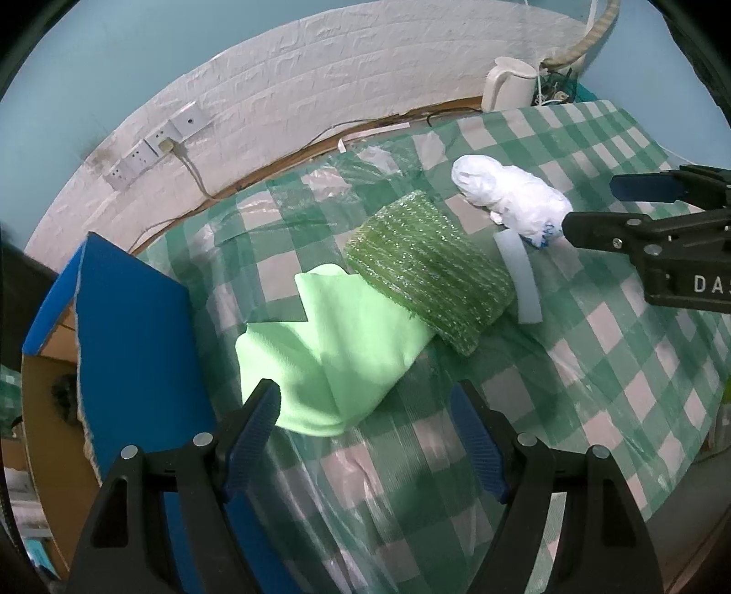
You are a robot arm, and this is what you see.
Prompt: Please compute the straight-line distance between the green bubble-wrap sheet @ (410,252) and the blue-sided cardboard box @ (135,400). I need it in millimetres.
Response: 188 mm.

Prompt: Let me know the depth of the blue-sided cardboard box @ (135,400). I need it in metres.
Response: 0.108 m.

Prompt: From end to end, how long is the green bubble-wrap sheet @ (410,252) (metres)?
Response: 0.105 m.

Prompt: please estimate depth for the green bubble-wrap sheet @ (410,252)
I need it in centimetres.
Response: 17.6 cm.

